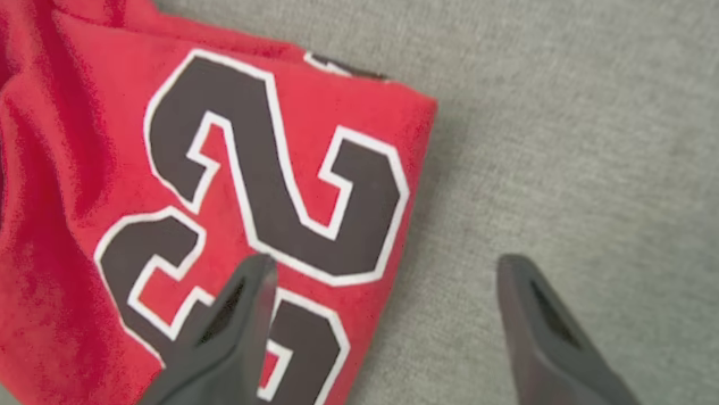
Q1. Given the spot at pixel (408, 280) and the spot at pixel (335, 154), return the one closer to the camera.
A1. The spot at pixel (335, 154).

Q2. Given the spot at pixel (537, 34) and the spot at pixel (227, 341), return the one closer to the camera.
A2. The spot at pixel (227, 341).

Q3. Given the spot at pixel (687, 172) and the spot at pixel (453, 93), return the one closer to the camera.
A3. The spot at pixel (687, 172).

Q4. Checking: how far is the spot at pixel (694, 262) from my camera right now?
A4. 0.145 meters.

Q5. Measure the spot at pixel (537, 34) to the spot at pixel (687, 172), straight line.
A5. 0.057 meters.

